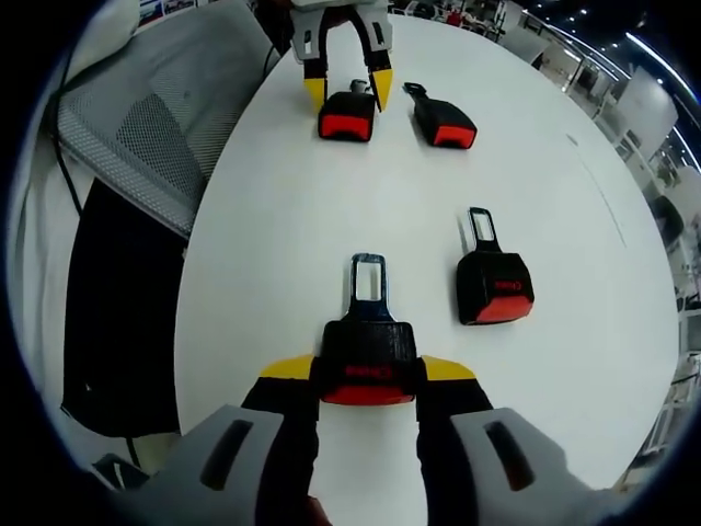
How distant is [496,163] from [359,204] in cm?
17.6

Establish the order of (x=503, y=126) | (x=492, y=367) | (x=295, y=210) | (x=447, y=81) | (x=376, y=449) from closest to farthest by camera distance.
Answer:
(x=376, y=449)
(x=492, y=367)
(x=295, y=210)
(x=503, y=126)
(x=447, y=81)

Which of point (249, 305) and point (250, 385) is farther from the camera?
point (249, 305)

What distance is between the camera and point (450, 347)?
0.431 ft

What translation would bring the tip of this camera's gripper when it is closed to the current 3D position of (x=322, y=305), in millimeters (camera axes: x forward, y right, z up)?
(13, -25, 36)

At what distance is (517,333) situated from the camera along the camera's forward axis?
0.136 metres

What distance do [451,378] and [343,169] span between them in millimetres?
171

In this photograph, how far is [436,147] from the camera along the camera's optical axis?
21.0 cm

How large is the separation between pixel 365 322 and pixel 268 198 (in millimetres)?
119

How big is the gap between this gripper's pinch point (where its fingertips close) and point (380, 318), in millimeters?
31

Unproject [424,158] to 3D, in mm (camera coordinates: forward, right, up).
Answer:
(200, 65, 99)

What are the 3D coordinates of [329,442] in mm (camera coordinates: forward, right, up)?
(103, -16, -104)

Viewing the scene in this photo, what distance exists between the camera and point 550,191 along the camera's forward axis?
209 mm

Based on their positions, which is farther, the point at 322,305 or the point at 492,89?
the point at 492,89

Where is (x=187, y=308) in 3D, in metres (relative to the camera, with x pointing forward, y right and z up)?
(0.128, -0.117, -0.032)

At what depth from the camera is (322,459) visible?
0.098 metres

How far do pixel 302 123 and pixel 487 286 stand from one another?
23.2cm

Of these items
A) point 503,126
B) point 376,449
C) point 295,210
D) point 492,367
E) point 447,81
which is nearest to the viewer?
point 376,449

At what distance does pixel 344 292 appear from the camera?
0.142 meters

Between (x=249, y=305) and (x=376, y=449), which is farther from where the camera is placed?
(x=249, y=305)

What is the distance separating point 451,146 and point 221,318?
25.3 centimetres

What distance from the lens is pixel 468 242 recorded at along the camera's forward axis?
16.4cm

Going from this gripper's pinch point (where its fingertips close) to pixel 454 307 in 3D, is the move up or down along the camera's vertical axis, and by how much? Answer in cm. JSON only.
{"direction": "up", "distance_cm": 3.2}

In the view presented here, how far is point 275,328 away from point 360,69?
403 millimetres

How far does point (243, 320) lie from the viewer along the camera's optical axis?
0.129 meters

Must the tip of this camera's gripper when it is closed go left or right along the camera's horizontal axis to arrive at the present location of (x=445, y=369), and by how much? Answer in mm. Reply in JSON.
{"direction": "right", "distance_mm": 36}

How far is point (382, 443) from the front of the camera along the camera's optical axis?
105 millimetres
